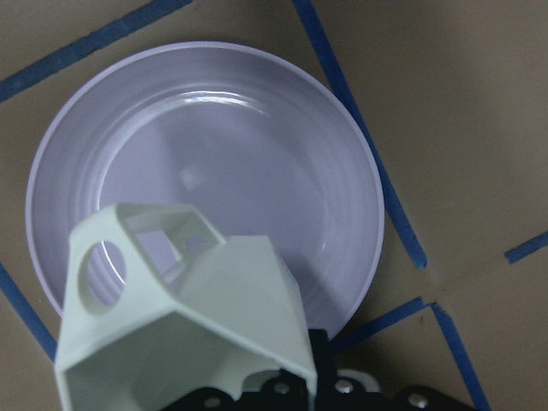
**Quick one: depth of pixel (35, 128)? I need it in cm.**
Pixel (35, 128) sits about 22.9 cm away.

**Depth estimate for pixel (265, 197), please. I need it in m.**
0.244 m.

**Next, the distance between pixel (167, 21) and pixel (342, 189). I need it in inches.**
Looks like 5.5 in.

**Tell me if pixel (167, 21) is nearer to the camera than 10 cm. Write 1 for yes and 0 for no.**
0

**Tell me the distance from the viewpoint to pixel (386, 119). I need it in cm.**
Approximately 24.6 cm.

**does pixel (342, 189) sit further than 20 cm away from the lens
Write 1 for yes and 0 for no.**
1

